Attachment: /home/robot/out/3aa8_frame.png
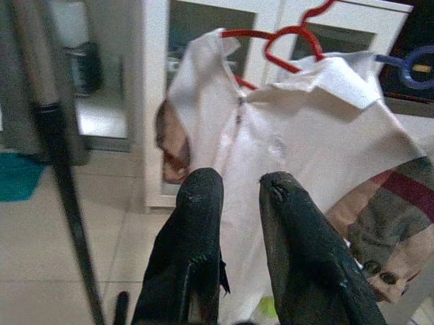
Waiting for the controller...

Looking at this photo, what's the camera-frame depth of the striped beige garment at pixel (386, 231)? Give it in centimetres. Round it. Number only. 26
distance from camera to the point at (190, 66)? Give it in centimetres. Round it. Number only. 40
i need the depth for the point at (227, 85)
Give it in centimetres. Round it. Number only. 36
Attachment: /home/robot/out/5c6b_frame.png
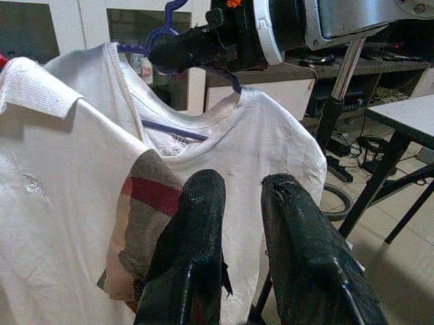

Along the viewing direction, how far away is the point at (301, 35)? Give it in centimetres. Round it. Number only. 20
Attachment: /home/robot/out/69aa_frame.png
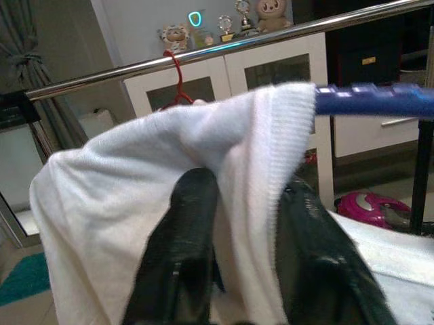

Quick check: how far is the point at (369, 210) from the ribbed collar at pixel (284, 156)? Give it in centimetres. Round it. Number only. 109
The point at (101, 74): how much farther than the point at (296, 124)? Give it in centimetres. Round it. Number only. 44
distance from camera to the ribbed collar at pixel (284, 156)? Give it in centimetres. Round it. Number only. 7
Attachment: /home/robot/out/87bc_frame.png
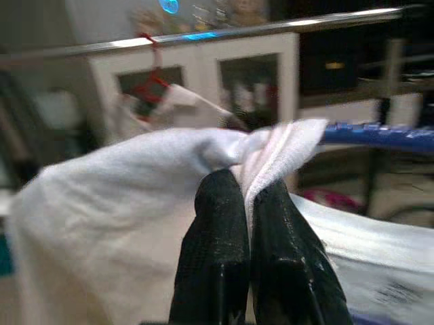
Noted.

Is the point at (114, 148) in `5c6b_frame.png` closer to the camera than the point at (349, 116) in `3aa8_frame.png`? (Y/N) Y
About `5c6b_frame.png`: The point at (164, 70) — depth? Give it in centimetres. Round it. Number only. 26
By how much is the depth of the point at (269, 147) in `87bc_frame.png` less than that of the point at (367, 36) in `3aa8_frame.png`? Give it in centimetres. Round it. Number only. 72
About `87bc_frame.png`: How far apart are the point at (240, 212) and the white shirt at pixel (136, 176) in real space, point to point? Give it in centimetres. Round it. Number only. 5
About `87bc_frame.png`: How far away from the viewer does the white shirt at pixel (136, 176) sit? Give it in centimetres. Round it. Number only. 11
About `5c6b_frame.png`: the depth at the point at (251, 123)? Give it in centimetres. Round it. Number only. 30
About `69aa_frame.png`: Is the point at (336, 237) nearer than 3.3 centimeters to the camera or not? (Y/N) N
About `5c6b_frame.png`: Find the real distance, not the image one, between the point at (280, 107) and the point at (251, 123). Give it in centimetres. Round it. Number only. 3
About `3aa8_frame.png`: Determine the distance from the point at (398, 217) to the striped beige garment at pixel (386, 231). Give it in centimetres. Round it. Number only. 2
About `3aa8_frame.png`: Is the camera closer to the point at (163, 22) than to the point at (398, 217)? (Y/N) N
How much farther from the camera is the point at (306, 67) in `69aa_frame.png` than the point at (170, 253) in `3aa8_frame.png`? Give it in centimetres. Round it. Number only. 90
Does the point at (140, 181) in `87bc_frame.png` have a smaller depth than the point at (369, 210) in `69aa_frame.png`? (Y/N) Y
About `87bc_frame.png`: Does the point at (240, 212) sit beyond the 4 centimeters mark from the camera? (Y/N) Y
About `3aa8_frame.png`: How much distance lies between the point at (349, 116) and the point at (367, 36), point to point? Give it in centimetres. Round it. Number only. 71
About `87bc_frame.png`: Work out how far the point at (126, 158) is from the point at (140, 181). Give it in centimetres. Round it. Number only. 1
